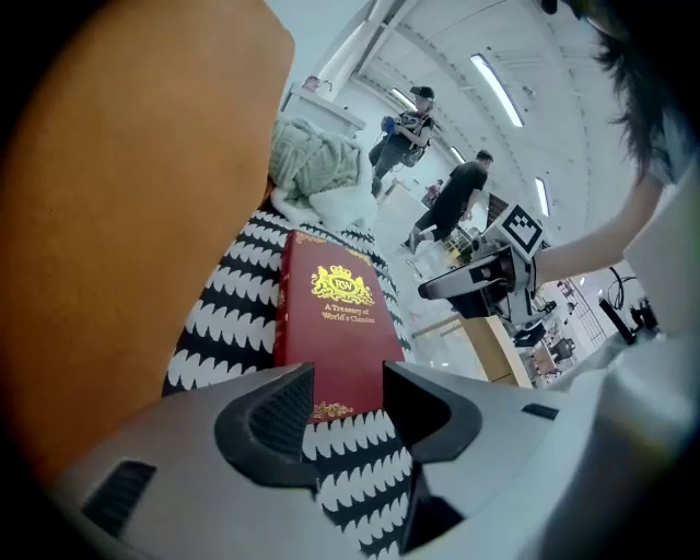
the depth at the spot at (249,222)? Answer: 30.6 centimeters
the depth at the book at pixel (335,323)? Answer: 21.7 centimeters
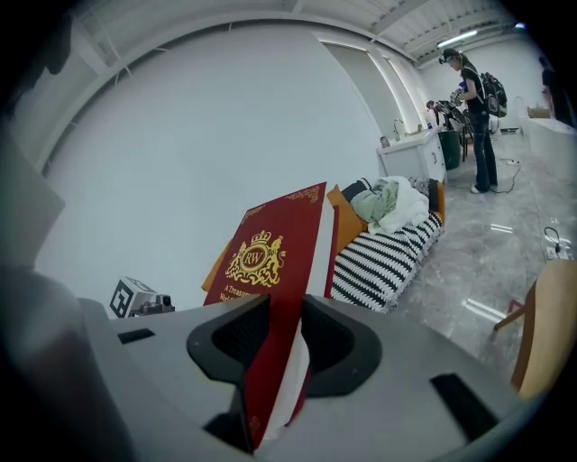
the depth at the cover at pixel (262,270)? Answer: 13.0 centimeters
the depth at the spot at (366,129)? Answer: 108.9 centimeters
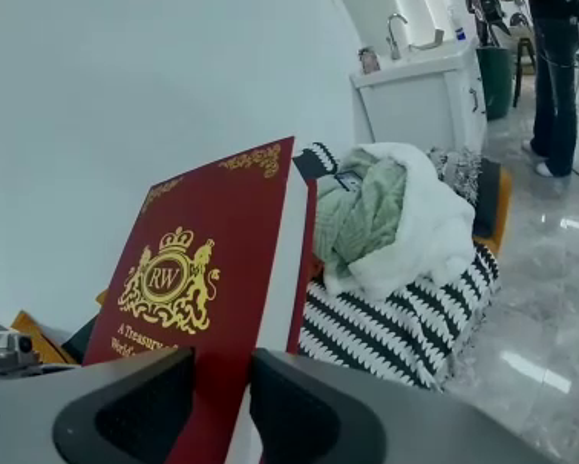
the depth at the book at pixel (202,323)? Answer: 10.9 centimeters
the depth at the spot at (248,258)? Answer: 12.0 centimeters
